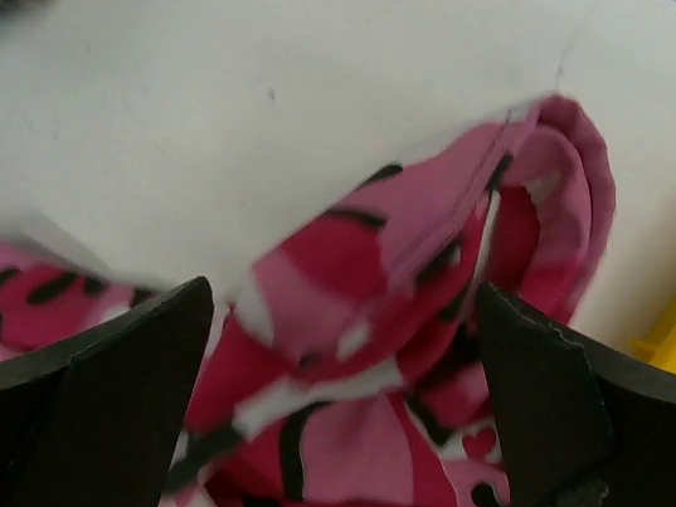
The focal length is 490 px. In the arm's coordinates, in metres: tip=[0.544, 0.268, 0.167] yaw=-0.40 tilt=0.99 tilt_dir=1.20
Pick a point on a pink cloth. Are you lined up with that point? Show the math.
Pink cloth: pixel (339, 415)
Going straight down, the gripper lands at: (365, 290)
Gap right in the picture ≈ -0.013 m
Gap up in the picture ≈ -0.069 m
Picture right, in the arm's axes = (cos(yaw), sin(yaw)) = (cos(-0.40), sin(-0.40)) = (0.921, -0.389)
Picture up, in the arm's axes = (-sin(yaw), cos(yaw)) = (0.389, 0.921)
Move = gap right × picture right + gap up × picture up = -0.013 × (0.921, -0.389) + (-0.069) × (0.389, 0.921) = (-0.039, -0.058) m
Target = tip + move = (0.544, 0.268) + (-0.039, -0.058) = (0.505, 0.210) m
Length of the move = √((-0.039)² + (-0.058)²) = 0.070 m
Lined up (within 0.02 m)? 0.070 ≥ 0.02, so no
